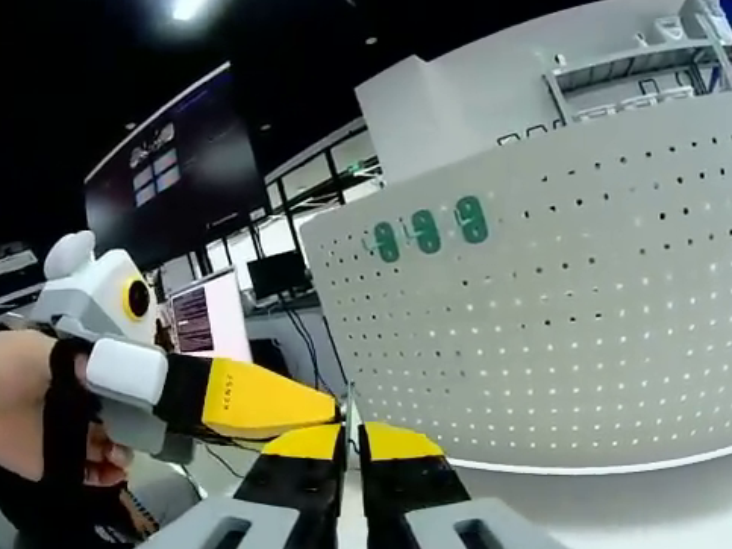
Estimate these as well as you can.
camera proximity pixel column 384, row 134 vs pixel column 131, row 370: pixel column 131, row 370
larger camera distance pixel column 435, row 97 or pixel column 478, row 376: pixel column 435, row 97
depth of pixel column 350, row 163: 401 centimetres
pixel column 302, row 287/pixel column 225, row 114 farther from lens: pixel column 302, row 287
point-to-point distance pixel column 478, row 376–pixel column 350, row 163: 401 centimetres
